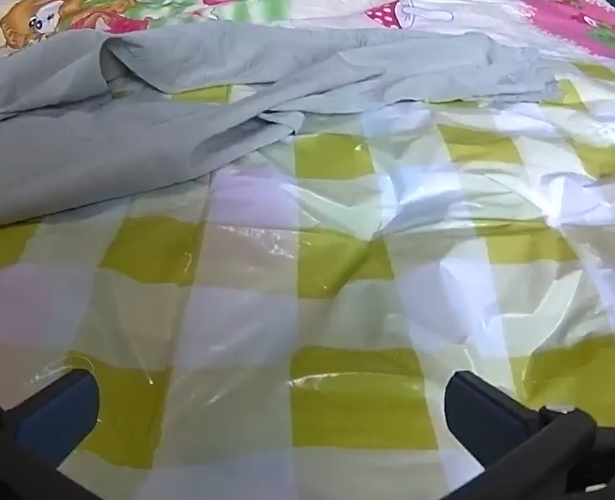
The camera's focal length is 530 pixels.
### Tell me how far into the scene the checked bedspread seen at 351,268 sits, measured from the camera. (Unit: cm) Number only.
29.0

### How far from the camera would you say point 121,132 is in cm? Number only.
38.8

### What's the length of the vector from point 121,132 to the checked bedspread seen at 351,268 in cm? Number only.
21.7

